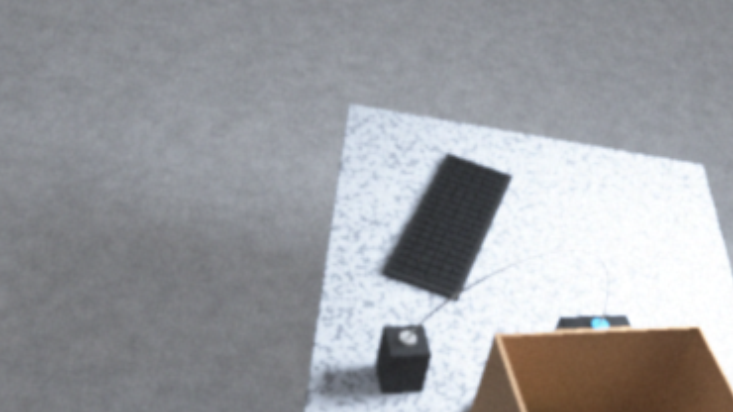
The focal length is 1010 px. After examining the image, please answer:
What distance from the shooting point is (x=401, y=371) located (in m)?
1.417

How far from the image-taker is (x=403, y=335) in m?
1.417

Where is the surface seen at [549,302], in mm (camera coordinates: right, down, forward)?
(304, 157, 1641)

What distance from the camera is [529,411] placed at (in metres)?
1.382

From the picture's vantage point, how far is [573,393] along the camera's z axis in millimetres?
1372

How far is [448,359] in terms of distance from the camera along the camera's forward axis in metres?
1.516

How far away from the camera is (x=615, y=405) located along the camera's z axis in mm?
1411

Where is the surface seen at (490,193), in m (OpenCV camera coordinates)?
(0.225, -0.023, 1.813)

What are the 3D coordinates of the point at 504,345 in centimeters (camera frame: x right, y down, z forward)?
(17.7, 17.8, 127.5)

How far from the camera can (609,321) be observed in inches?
58.23

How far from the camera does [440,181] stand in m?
1.819

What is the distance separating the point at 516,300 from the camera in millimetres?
1635
